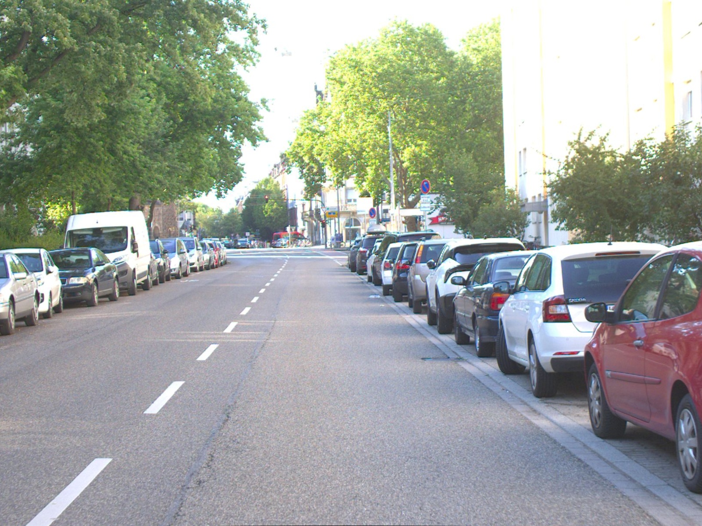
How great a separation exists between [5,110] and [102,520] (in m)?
34.4

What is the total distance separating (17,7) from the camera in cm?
4196

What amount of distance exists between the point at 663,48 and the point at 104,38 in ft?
70.2

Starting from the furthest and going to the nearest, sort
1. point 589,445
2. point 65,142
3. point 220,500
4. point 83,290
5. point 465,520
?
point 65,142 → point 83,290 → point 589,445 → point 220,500 → point 465,520

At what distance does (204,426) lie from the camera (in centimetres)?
1303

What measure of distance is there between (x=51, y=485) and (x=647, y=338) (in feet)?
13.6

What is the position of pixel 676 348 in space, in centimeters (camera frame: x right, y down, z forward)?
(205, 53, 949)

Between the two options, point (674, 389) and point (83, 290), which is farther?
point (83, 290)

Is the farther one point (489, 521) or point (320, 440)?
point (320, 440)

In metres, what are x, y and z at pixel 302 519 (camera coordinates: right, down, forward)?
(-0.28, 1.47, 8.69)

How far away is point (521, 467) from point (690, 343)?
6.00 ft

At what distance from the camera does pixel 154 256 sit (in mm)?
43829

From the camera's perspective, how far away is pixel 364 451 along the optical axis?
11424 millimetres

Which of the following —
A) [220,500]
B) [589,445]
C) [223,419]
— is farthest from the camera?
[223,419]

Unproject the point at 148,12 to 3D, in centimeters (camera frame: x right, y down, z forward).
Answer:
(-638, -786, 4729)

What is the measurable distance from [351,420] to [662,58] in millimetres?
43663

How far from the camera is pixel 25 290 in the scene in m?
26.0

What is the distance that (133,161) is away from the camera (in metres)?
63.9

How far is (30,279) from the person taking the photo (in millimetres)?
26682

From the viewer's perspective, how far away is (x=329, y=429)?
12.8 m

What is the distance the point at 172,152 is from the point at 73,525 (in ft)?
223

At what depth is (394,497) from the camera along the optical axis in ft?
30.7

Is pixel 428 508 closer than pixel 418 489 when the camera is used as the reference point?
Yes
